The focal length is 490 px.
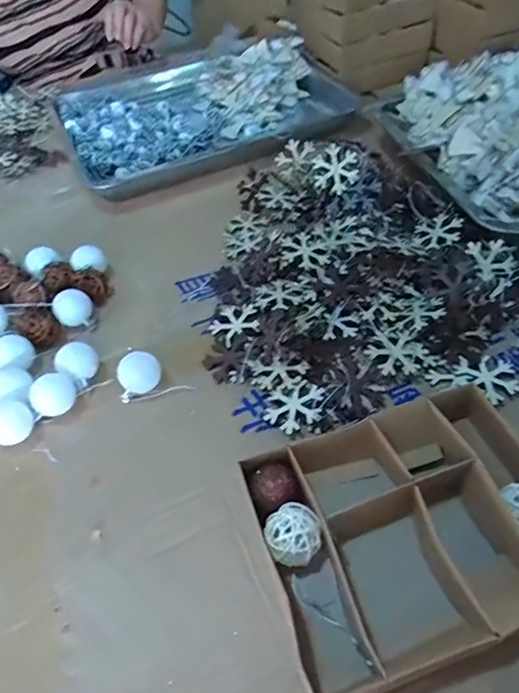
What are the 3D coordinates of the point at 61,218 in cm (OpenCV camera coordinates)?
(-27.1, -17.4, 67.3)

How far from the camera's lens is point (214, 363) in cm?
48.6

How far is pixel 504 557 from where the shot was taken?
34.4 centimetres

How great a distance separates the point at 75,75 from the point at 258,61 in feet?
1.516

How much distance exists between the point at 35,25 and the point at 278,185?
76.2 centimetres

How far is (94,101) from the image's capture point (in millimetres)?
812

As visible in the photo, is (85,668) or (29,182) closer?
(85,668)

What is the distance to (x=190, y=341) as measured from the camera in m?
0.510

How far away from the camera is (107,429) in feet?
1.466

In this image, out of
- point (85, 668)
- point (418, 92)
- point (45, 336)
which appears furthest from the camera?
point (418, 92)

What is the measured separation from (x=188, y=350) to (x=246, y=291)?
0.094m

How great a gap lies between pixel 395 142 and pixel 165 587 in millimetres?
581

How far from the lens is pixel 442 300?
483mm

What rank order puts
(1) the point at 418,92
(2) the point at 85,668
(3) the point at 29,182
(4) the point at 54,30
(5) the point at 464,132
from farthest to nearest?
1. (4) the point at 54,30
2. (3) the point at 29,182
3. (1) the point at 418,92
4. (5) the point at 464,132
5. (2) the point at 85,668

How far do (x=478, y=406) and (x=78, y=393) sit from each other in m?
0.357

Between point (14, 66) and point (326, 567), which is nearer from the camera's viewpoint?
point (326, 567)

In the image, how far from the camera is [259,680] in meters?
0.310

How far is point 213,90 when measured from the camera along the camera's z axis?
85.4 centimetres

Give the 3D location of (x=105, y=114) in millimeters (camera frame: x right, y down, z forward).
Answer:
(-249, -374, 796)

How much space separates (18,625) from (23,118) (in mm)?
813

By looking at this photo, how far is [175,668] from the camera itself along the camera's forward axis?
1.041 ft

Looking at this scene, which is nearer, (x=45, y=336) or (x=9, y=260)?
(x=45, y=336)

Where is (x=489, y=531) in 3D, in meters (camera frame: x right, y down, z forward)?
(0.167, 0.134, 0.357)
